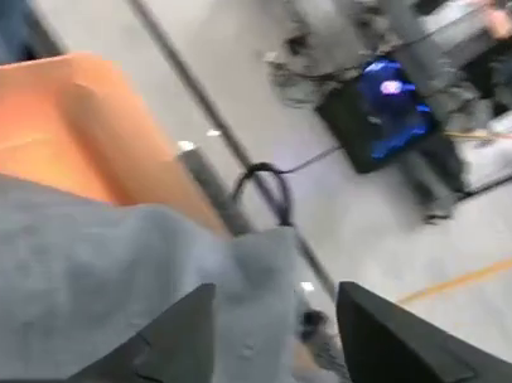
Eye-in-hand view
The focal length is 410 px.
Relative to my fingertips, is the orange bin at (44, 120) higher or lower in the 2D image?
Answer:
higher
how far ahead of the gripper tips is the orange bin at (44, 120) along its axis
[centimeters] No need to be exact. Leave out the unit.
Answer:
16
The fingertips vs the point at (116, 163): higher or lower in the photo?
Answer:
lower
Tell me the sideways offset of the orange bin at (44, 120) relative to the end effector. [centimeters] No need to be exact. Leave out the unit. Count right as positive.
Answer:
-13
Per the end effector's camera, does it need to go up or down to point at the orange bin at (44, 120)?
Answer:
up
